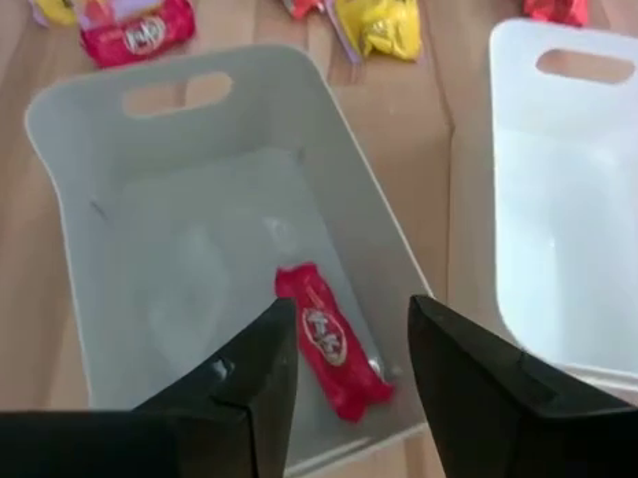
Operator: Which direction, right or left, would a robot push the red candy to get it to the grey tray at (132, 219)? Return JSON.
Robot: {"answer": "left"}
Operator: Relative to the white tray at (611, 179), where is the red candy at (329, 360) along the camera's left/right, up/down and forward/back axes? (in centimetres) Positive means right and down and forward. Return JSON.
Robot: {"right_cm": -19.5, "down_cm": 10.2, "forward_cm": -8.4}
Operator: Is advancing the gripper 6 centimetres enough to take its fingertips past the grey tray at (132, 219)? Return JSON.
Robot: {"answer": false}
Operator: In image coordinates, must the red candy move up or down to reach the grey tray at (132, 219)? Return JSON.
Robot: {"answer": "up"}
